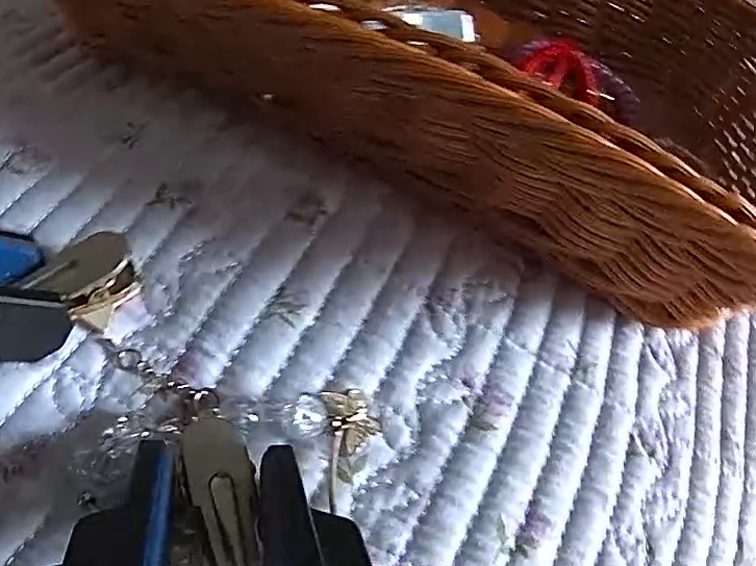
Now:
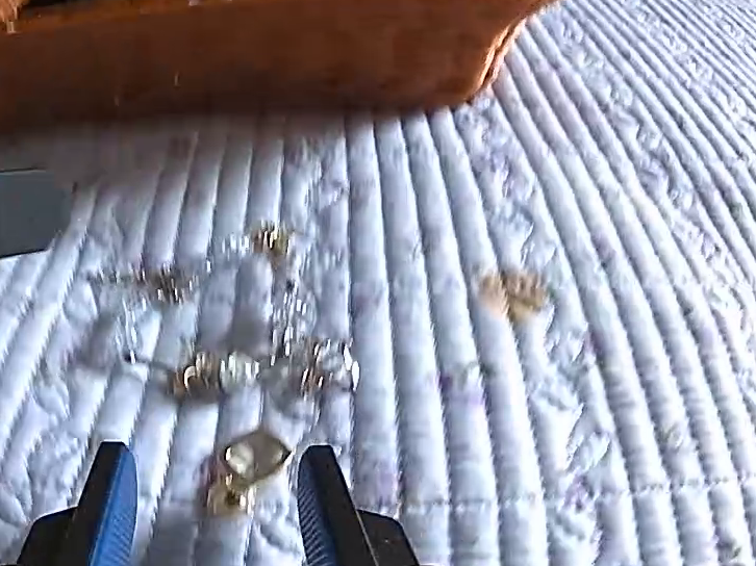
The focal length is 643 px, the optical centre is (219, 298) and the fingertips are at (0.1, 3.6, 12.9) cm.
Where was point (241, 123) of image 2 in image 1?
[398, 210]
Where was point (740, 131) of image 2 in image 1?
out of view
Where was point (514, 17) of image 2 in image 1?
out of view
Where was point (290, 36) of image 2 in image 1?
[509, 160]
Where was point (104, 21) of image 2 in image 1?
[291, 17]
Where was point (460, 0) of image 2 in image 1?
[736, 250]
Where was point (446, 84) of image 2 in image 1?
[658, 306]
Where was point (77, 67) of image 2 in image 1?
[232, 48]
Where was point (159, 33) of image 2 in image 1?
[349, 70]
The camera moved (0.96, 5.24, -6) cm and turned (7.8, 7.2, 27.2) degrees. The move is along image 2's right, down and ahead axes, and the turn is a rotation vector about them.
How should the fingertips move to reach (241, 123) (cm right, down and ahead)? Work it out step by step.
In image 1: (398, 210)
Lens distortion: small
Without the rotation = (398, 210) rotated by (-7.8, -7.2, -27.2) degrees = (277, 245)
Shift in y = 245 - 123 = 122 px
Pixels from centre = 245 - 298 = -53 px
Depth = (focal length * move down - pixels from centre * move ahead) / shift = (643 * 5.24 - (-53) * (-6)) / 122 = (3369.32 - 318) / 122 = 3051.32 / 122 = 25.0 cm
Right of the camera ~ 0.9 cm
Down from the camera ~ -7.0 cm
Offset = (right, down, depth) - fingertips = (0.9, -7.0, 25.0) - (0.1, 3.6, 12.9) = (0.8, -10.6, 12.1) cm
Between the fingers? no
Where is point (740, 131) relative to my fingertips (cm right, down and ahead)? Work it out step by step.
In image 1: out of view, so can't triangulate
Depth ~ 20.2 cm
Right of the camera ~ 22.6 cm
Down from the camera ~ -7.2 cm
Offset = (right, down, depth) - fingertips = (22.6, -7.2, 20.2) - (0.1, 3.6, 12.9) = (22.5, -10.8, 7.3) cm
Between the fingers? no
